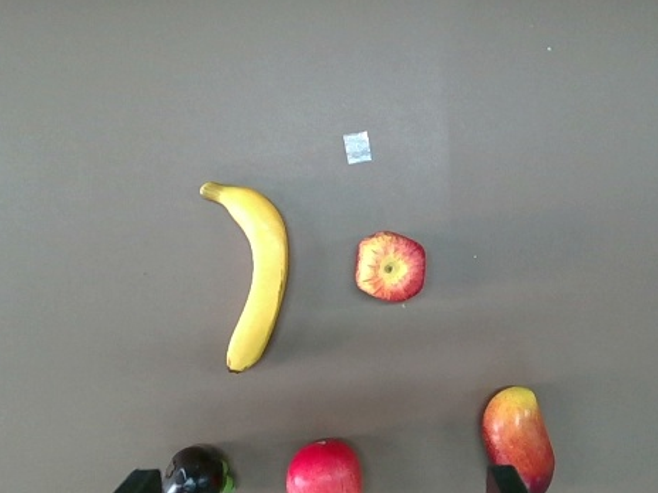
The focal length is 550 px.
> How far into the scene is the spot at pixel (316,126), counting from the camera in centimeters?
About 55.7 cm
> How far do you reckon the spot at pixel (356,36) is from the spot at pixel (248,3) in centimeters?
About 11.0 cm
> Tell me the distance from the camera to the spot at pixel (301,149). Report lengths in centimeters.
About 55.9 cm
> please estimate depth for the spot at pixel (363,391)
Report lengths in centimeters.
About 57.1 cm
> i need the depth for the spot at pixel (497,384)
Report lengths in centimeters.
About 56.4 cm
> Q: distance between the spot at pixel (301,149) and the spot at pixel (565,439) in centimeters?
About 41.4 cm
